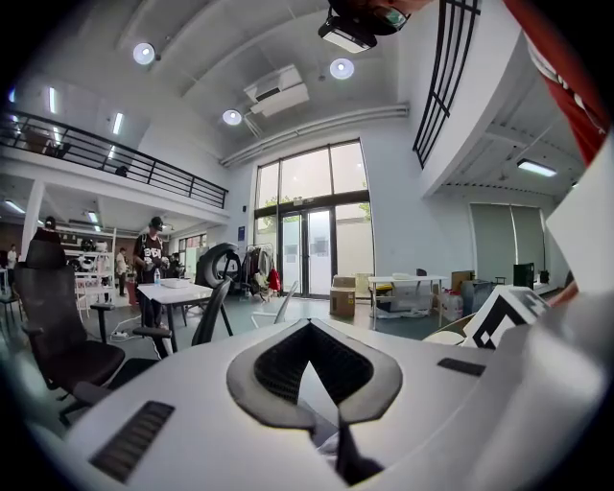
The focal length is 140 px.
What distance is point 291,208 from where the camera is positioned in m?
4.367

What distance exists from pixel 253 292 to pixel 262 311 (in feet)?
4.040

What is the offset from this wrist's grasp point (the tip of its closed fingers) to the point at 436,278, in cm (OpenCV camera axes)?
(212.8, 46.7, 176.9)

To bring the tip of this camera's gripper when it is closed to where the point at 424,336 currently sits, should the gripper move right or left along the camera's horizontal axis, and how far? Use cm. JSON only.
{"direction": "right", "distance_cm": 176.2}

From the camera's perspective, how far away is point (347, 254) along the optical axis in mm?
3822

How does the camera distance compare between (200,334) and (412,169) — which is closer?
(200,334)

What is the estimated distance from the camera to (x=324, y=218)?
4.070 metres

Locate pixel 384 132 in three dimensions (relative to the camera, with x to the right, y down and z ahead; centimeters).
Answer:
(220.5, -326.0, 320.1)

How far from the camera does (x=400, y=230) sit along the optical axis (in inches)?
120.87

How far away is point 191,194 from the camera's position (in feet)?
12.563

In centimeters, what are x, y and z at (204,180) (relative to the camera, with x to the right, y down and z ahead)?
(-347.8, -226.8, 410.1)

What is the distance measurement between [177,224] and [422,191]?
337.91 inches

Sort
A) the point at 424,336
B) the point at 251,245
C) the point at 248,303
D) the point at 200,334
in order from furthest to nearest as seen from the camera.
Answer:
the point at 251,245, the point at 248,303, the point at 424,336, the point at 200,334

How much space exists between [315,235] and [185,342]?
372.5 centimetres

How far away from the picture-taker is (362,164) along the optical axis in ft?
12.128

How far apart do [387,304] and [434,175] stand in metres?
2.780

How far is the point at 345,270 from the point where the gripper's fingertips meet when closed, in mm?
3898

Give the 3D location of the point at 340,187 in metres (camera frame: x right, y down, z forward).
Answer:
(0.950, -1.701, 3.903)

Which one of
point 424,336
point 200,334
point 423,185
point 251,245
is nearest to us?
point 200,334

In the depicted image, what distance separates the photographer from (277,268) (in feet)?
14.563

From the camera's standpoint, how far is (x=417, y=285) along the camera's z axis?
2.109 m

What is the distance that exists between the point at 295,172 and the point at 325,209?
172.5 centimetres

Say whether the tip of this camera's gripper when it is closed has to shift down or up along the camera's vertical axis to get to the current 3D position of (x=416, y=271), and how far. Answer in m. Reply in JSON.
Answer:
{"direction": "down", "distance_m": 0.423}

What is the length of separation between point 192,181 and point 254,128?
2717 millimetres

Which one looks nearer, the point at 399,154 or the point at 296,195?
the point at 399,154

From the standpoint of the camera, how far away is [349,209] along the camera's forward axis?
3855 mm

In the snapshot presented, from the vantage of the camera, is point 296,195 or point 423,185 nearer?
point 423,185
